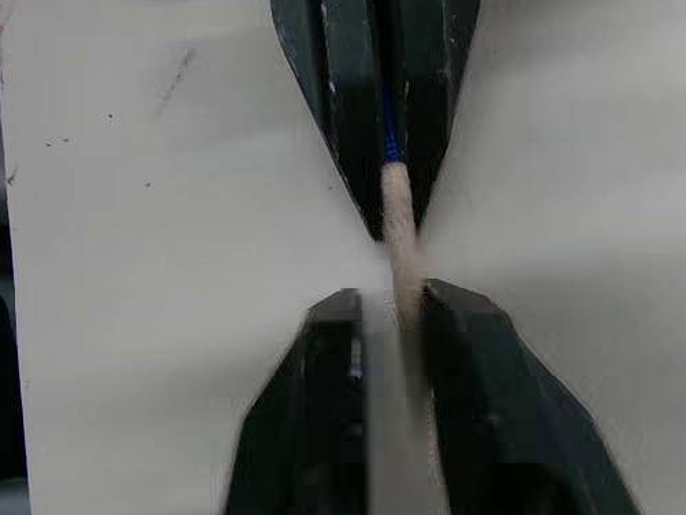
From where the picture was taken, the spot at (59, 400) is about 11 cm away.
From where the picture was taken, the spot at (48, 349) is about 11 cm away.
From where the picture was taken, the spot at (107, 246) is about 11 cm away.
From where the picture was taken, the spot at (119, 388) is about 11 cm away.
